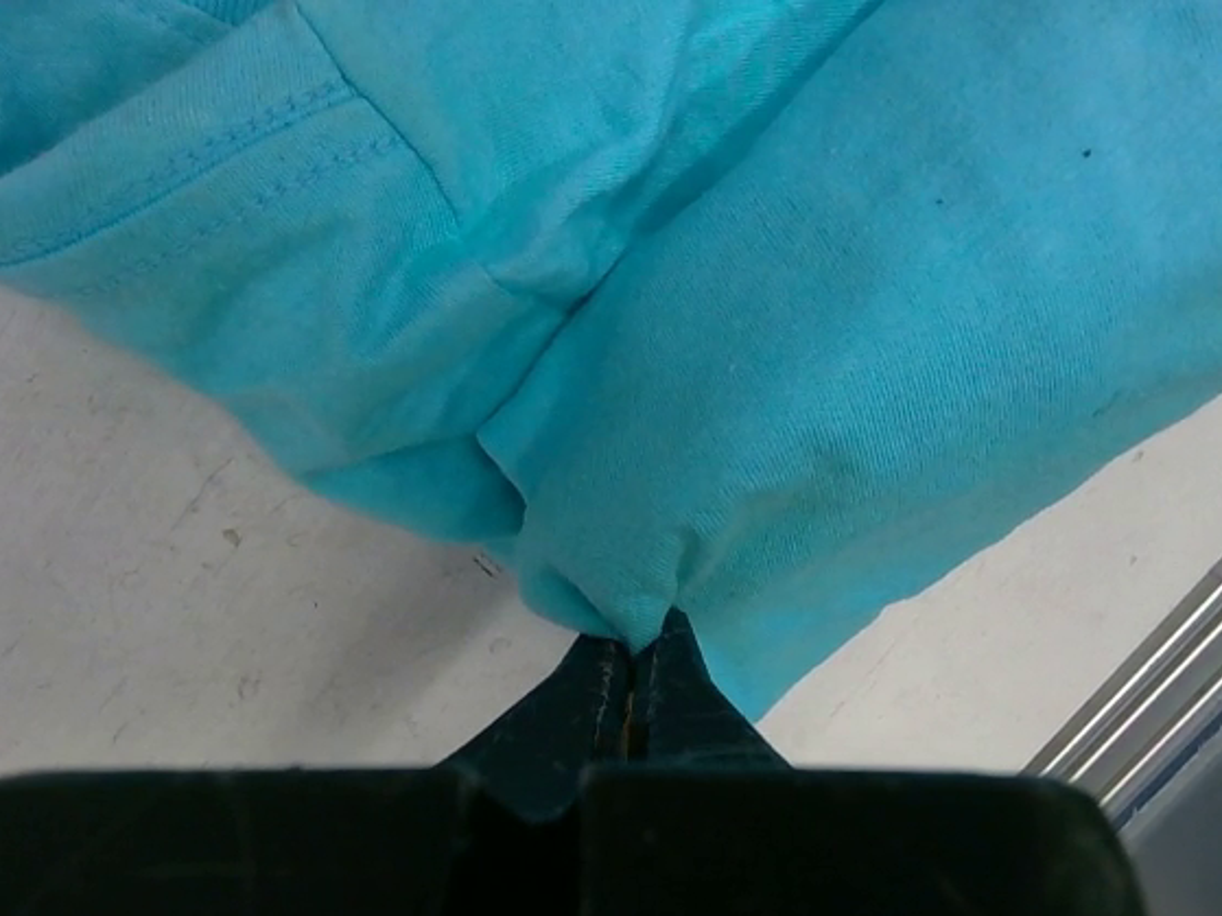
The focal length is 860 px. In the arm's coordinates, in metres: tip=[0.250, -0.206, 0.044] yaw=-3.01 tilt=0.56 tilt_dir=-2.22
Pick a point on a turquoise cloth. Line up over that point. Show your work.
Turquoise cloth: pixel (715, 307)
Going straight down, the gripper lands at: (586, 545)
Offset right in the picture ≈ 0.008 m
Offset up in the picture ≈ 0.056 m
Picture right, in the arm's axes = (cos(yaw), sin(yaw)) = (cos(-3.01), sin(-3.01)) = (-0.991, -0.131)
Picture up, in the arm's axes = (-sin(yaw), cos(yaw)) = (0.131, -0.991)
Move = offset right × picture right + offset up × picture up = 0.008 × (-0.991, -0.131) + 0.056 × (0.131, -0.991) = (-0.001, -0.057) m
Target = tip + move = (0.250, -0.206) + (-0.001, -0.057) = (0.249, -0.263) m
Distance to move = √((-0.001)² + (-0.057)²) = 0.057 m
Lined up already (within 0.02 m)? 0.057 ≥ 0.02, so no
